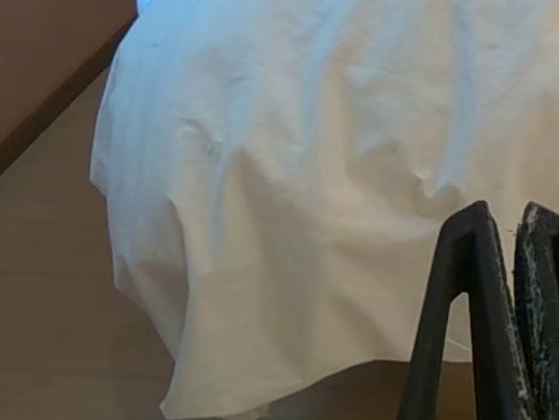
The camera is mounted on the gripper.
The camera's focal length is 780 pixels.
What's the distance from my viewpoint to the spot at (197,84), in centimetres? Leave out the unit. 60.6
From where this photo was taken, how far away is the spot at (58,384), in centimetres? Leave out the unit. 108.2
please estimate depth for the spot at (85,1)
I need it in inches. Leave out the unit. 70.3
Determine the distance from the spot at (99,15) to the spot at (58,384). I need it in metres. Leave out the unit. 0.992
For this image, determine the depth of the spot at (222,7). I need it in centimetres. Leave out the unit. 61.1
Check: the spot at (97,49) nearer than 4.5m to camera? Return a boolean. True
